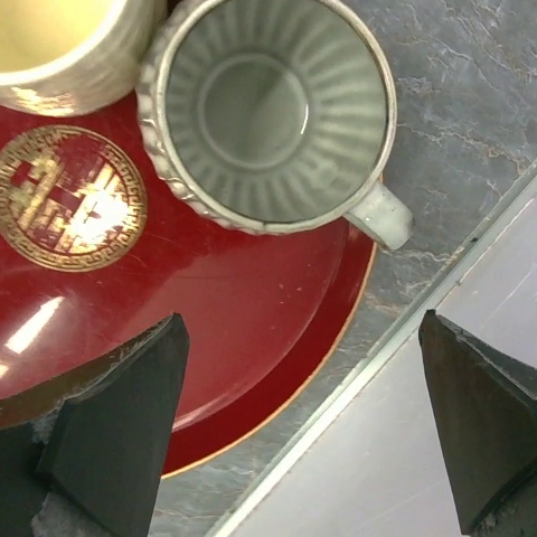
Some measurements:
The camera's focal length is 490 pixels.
<question>What would you say the width of the handle is?</question>
<answer>1.9 cm</answer>
<question>Which one's further back, the handle or the grey ribbed ceramic mug located at [266, 94]?</question>
<answer>The grey ribbed ceramic mug</answer>
